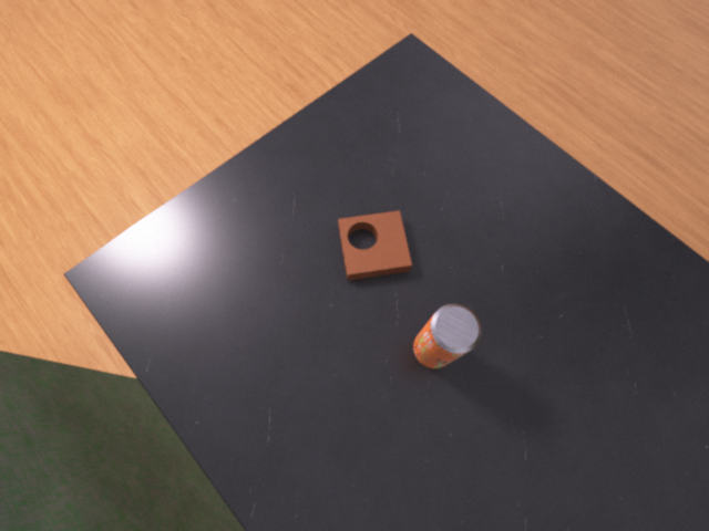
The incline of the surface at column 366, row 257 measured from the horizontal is 0°.
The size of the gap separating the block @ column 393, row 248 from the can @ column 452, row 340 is 3 inches.
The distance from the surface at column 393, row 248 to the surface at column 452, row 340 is 8 inches.
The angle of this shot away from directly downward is 21°.
